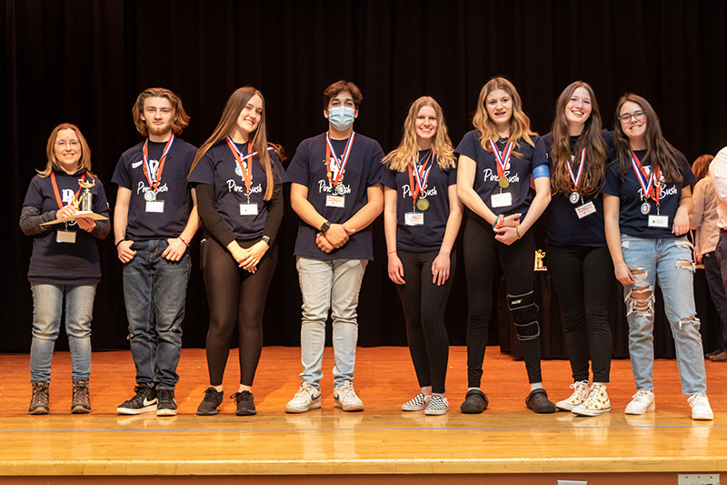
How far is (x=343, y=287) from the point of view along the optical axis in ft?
10.7

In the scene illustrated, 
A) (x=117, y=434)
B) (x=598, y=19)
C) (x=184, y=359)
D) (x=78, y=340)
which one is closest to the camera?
(x=117, y=434)

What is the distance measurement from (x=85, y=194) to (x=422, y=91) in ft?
12.6

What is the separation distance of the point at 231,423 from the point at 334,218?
1.12 meters

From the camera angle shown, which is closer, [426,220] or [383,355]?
[426,220]

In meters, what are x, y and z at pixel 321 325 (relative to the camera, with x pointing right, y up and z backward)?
(-0.22, -0.42, -3.26)

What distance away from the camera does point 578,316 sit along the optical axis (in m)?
3.14

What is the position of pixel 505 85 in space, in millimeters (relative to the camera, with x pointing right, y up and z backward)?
(701, 771, -3143)

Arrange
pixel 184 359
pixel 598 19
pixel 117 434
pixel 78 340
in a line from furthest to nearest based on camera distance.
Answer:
pixel 598 19, pixel 184 359, pixel 78 340, pixel 117 434

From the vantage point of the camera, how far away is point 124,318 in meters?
6.05

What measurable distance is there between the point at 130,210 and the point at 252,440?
4.51ft

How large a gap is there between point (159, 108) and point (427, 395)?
1999mm

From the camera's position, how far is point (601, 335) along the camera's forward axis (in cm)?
307

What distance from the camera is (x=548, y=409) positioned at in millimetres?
3074

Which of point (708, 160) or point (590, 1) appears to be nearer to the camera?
point (708, 160)

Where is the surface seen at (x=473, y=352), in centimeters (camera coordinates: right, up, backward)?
(54, -54, -313)

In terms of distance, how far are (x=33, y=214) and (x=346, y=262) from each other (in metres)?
1.64

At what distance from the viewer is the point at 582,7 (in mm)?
6215

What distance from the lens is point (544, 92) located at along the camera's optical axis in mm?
6176

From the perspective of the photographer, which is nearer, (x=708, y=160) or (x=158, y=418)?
(x=158, y=418)

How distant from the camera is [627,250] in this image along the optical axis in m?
3.05

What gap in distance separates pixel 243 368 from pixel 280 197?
0.88 meters

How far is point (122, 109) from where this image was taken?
237 inches
